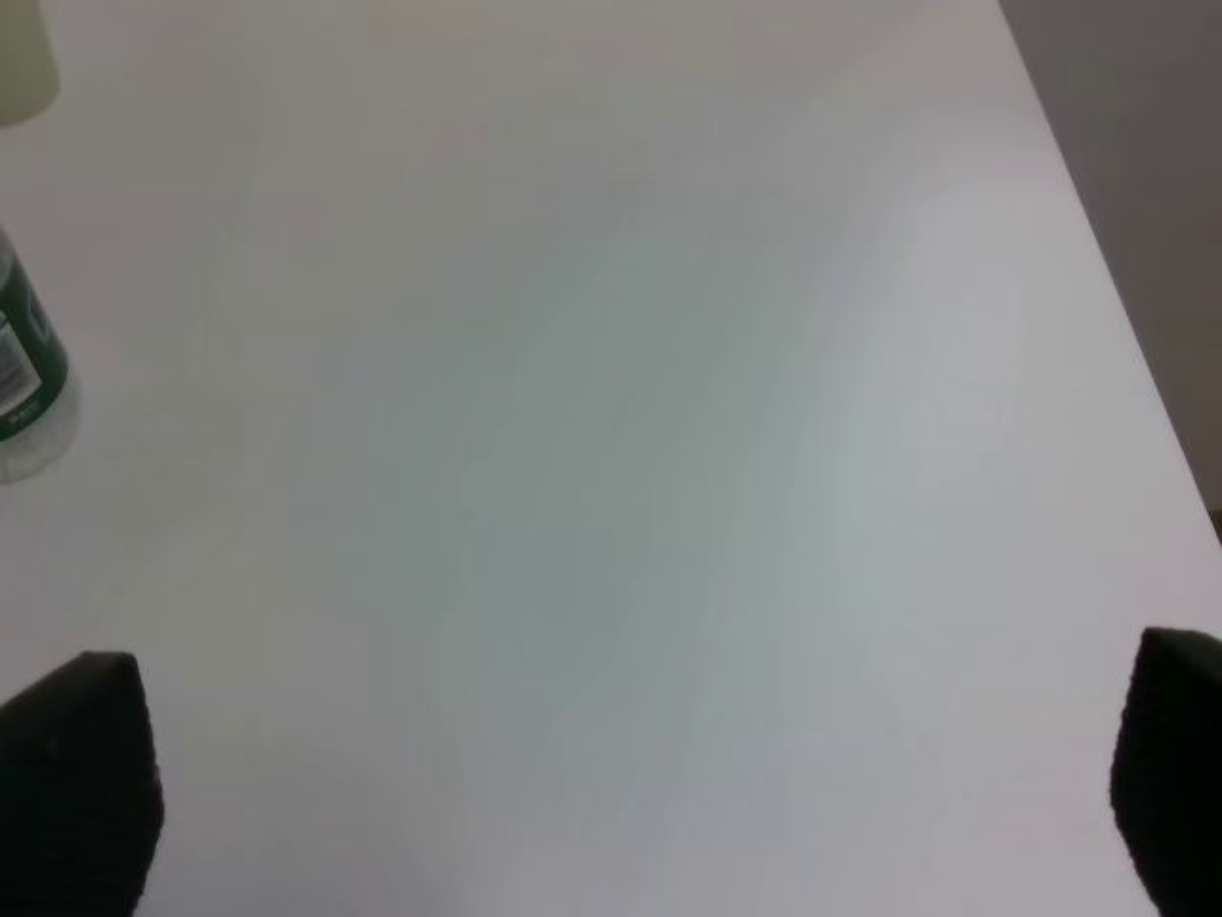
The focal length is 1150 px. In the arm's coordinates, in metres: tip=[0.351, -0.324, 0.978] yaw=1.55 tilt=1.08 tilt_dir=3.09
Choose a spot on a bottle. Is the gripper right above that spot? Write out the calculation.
Bottle: at (41, 386)
Going straight down, the gripper lands: below the image
Error right in the image: about -0.185 m
Error up in the image: about 0.218 m
Image right, in the arm's axes = (cos(yaw), sin(yaw)) = (cos(1.55), sin(1.55)) = (0.021, 1.000)
Image up, in the arm's axes = (-sin(yaw), cos(yaw)) = (-1.000, 0.021)
Move = error right * image right + error up * image up = -0.185 * (0.021, 1.000) + 0.218 * (-1.000, 0.021) = (-0.222, -0.180) m
Goal = tip + move = (0.351, -0.324) + (-0.222, -0.180) = (0.129, -0.504) m
Distance to move = sqrt((-0.222)^2 + (-0.180)^2) = 0.286 m
Lined up (within 0.02 m)? 0.286 >= 0.02, so no
